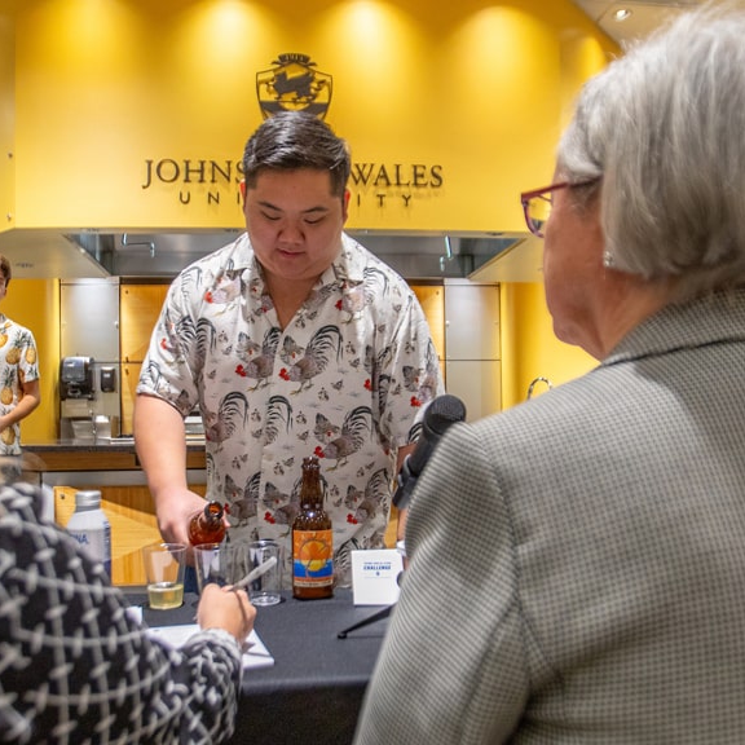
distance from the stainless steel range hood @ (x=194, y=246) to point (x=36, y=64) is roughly 1.02 m
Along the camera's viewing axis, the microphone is 1.16 m out.
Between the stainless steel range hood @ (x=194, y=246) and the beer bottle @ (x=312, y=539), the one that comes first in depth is the beer bottle.
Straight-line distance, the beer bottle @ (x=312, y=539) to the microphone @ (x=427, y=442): 0.37 m.
